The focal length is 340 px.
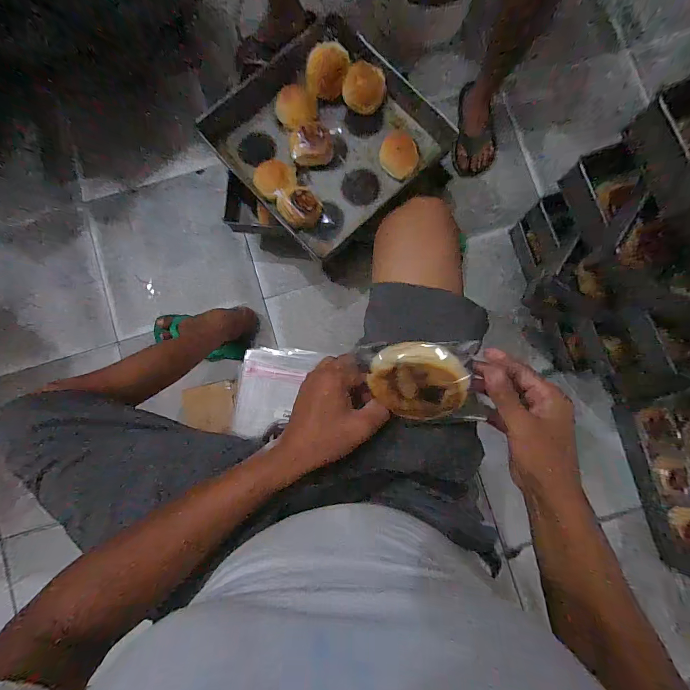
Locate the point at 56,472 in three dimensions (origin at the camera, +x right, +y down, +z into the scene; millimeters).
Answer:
(-370, 163, 429)

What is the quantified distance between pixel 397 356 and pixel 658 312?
565 mm

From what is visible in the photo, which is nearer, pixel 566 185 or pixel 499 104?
pixel 566 185

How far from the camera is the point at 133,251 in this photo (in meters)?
0.915

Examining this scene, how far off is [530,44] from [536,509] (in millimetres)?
1093

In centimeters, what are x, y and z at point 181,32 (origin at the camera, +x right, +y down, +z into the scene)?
(-42.0, -80.1, 85.5)

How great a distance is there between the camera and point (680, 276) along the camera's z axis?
52.7cm

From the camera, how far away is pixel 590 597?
0.977ft

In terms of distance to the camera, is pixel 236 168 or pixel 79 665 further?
pixel 236 168

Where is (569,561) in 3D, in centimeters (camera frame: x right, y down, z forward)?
(20.3, 19.6, 31.3)

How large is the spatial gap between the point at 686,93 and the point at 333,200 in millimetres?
578

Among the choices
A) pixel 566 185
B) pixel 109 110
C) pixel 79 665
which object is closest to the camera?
pixel 79 665

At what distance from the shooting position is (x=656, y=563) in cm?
87.8

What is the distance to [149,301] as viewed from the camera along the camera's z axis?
918mm

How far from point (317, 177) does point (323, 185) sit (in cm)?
2.4

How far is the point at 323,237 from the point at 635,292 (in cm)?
61.0

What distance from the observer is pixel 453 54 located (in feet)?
3.087

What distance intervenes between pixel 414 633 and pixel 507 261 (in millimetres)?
924

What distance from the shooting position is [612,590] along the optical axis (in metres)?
0.295

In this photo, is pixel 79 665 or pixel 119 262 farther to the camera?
pixel 119 262

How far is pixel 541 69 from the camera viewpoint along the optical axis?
89.6 centimetres

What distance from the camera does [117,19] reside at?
2.551ft

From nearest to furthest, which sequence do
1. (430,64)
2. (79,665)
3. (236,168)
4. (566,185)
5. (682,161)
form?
(79,665) < (682,161) < (566,185) < (236,168) < (430,64)
